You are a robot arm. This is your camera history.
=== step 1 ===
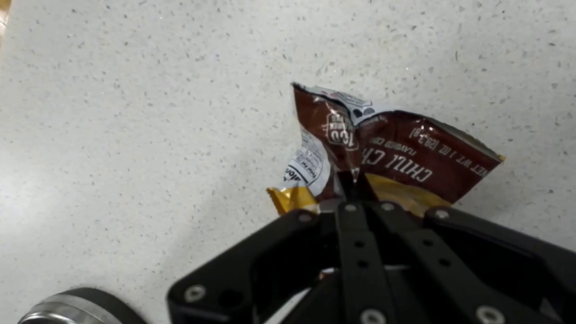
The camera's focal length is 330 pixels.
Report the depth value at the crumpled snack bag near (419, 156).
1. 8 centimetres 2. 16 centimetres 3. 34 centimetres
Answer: 2. 16 centimetres
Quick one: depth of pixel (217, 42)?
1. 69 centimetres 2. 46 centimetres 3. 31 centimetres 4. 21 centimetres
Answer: 4. 21 centimetres
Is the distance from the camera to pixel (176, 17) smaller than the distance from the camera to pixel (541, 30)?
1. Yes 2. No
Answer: 2. No
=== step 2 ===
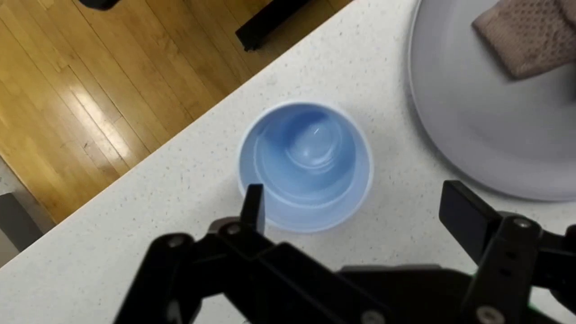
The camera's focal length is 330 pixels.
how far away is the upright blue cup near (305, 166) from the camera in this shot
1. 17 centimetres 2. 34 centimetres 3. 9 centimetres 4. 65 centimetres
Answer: 2. 34 centimetres
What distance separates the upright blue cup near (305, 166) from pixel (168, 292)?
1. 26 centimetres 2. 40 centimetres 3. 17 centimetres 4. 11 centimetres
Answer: 1. 26 centimetres
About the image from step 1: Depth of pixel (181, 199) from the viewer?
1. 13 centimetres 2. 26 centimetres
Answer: 2. 26 centimetres
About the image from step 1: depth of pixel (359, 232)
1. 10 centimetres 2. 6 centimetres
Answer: 1. 10 centimetres
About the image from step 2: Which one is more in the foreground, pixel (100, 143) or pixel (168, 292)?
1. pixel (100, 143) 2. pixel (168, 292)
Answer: 2. pixel (168, 292)
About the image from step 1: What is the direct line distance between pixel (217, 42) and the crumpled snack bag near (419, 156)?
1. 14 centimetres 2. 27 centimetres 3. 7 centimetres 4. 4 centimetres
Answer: 1. 14 centimetres
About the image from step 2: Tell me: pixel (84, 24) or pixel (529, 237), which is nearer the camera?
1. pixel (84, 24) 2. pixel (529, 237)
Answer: 2. pixel (529, 237)
